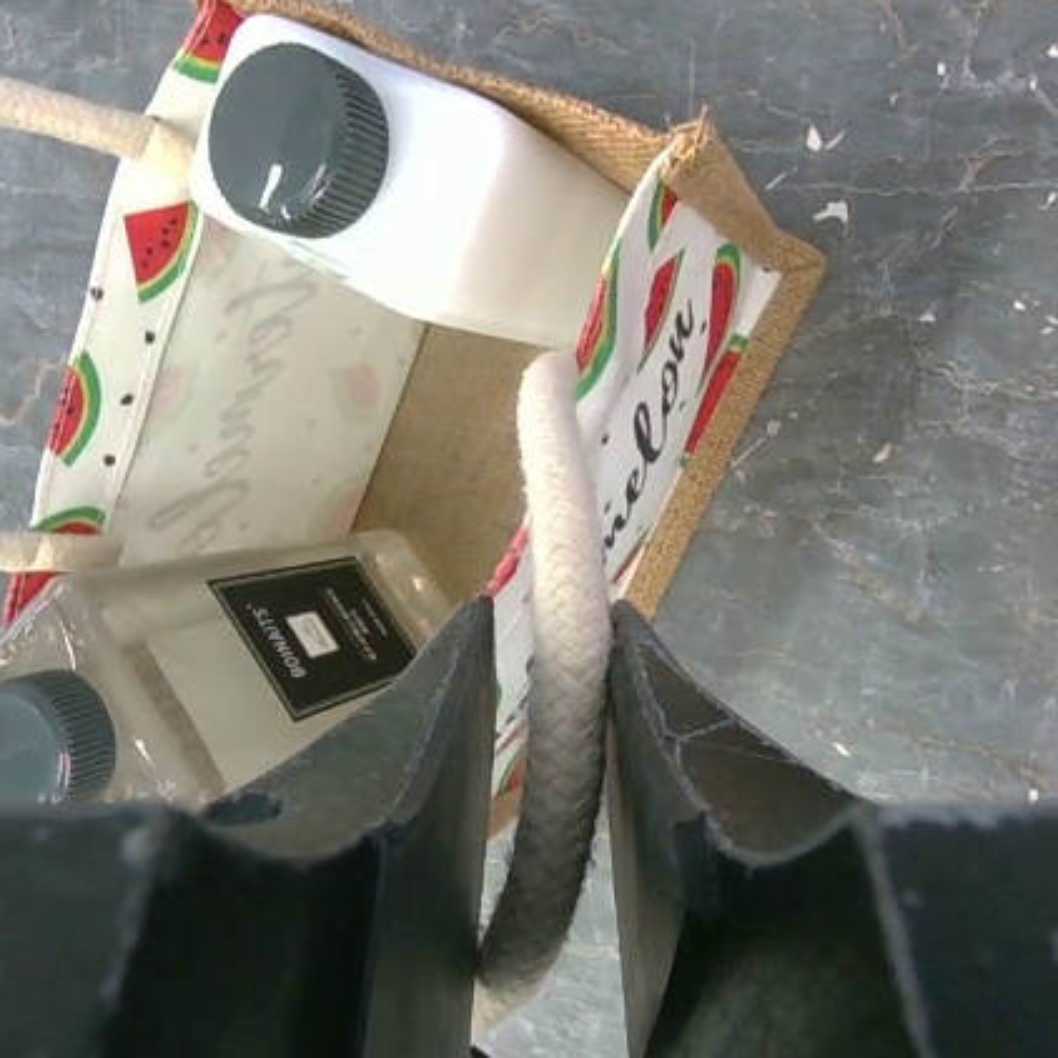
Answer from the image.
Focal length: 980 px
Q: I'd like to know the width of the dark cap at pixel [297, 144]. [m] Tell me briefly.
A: Just about 0.04 meters.
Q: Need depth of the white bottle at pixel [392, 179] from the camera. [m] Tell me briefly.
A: 0.19 meters.
